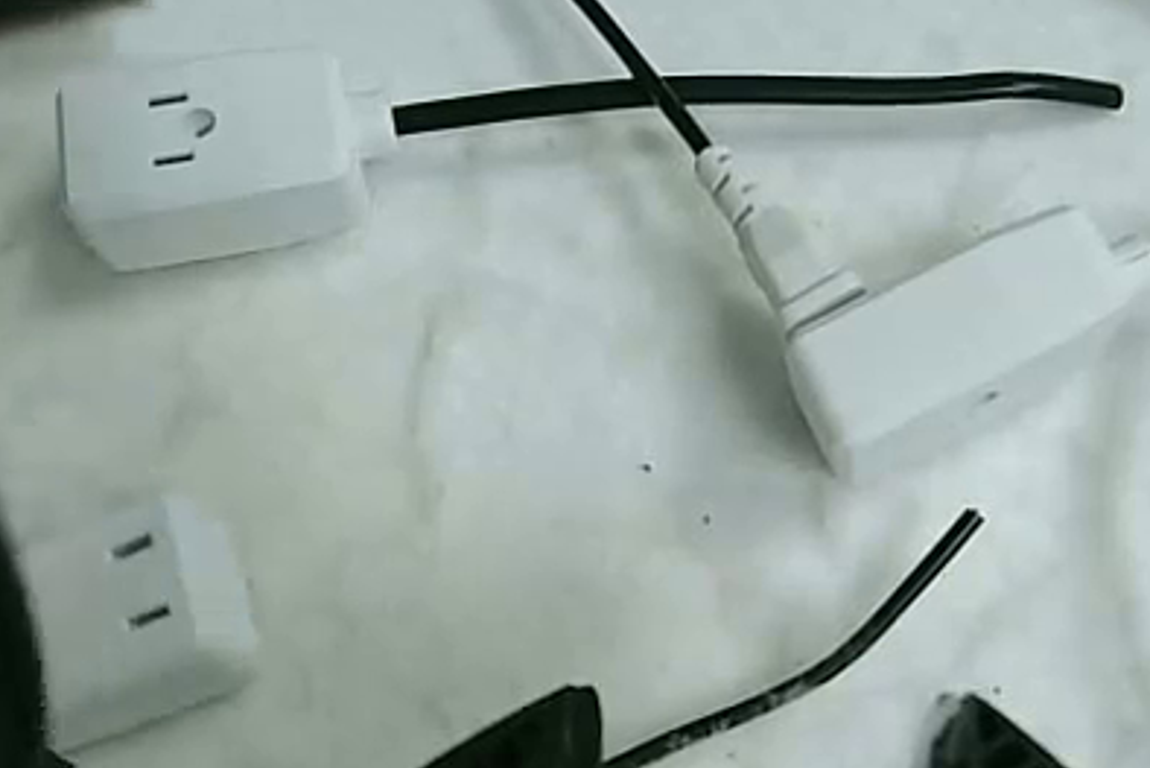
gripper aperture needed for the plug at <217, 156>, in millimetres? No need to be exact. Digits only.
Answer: 34
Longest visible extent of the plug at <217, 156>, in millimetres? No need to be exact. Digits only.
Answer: 57
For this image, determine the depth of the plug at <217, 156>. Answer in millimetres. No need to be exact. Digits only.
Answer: 230
